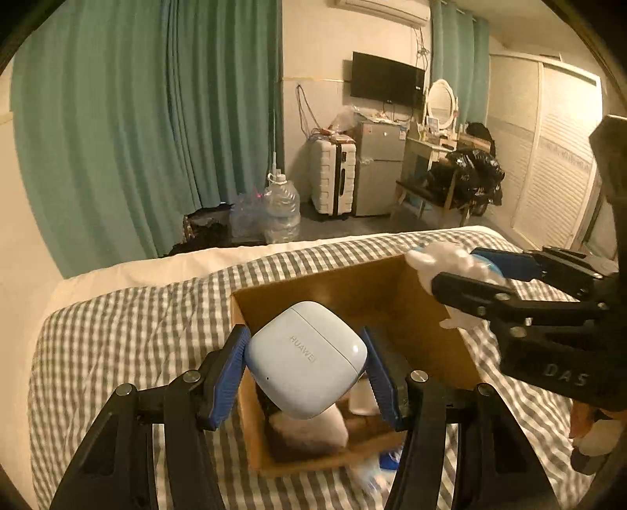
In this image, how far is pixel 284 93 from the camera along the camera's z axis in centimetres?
162.8

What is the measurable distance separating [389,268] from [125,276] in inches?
24.23

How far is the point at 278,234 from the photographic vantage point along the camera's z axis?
1.69 meters

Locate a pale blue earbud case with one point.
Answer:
(306, 359)

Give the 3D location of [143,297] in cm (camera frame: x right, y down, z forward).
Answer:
(-28.9, 5.2, 35.7)

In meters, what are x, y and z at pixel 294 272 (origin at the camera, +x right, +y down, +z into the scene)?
(-0.019, 0.007, 0.405)

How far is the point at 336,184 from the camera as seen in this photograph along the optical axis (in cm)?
175.5

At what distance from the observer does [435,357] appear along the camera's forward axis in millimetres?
246

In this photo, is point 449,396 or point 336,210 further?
point 336,210

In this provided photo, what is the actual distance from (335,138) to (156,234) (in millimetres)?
1421

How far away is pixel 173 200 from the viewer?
1613 mm

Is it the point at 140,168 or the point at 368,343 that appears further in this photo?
the point at 140,168

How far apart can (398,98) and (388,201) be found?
3.357 ft

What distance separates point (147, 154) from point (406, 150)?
2085 mm

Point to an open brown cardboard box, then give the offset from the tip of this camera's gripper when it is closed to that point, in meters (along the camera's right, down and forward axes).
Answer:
(353, 290), offset (0.060, -0.006, 0.171)

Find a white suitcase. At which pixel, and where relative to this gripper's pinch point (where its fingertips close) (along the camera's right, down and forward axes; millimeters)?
[333,177], offset (210, -721, 1584)

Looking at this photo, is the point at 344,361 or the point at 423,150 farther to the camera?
the point at 423,150

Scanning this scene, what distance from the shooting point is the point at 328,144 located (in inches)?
61.63

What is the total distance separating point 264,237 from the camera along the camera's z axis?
1.77 m

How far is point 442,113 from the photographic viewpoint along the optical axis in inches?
68.99

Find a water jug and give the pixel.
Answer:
[280, 208]
